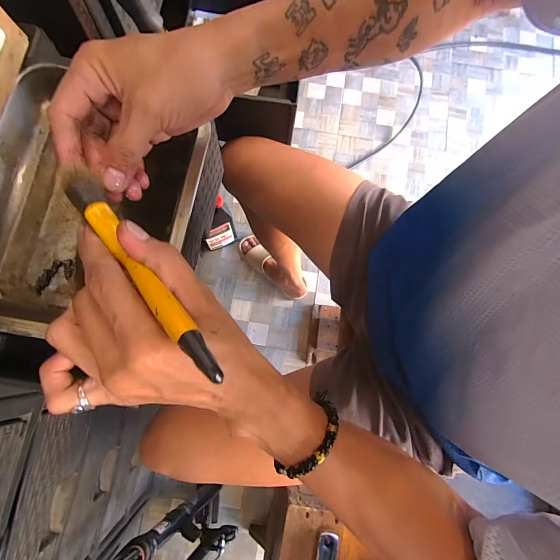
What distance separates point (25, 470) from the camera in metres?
0.37

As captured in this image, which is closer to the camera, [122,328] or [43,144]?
[122,328]

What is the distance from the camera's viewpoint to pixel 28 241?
0.30 m

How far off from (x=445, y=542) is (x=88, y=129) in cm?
41.3

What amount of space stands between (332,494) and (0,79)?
43.0 centimetres

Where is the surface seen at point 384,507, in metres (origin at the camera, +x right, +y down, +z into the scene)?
(0.077, 0.169, 0.225)

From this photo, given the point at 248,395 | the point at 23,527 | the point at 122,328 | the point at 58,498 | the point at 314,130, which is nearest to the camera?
the point at 122,328

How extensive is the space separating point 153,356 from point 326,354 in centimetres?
85.3

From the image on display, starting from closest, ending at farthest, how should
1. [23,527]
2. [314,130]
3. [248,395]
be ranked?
1. [248,395]
2. [23,527]
3. [314,130]

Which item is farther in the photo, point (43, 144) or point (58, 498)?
point (58, 498)

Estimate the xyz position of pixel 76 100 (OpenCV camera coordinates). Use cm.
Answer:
(-14.2, -12.5, 21.9)

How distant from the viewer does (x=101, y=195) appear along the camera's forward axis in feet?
0.76

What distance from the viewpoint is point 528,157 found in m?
0.26

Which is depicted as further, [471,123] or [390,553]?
[471,123]

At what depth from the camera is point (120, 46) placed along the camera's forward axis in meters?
0.22

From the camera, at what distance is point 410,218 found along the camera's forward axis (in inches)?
16.30

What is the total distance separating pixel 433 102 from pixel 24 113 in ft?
4.43

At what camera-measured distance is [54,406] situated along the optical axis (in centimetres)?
18.6

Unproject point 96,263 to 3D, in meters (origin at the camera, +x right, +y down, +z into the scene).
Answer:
(-0.105, -0.009, 0.176)

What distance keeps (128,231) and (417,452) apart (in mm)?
447

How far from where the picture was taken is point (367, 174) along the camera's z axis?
1.16 meters

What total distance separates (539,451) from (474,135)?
1.39 meters

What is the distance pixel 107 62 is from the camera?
0.703 feet
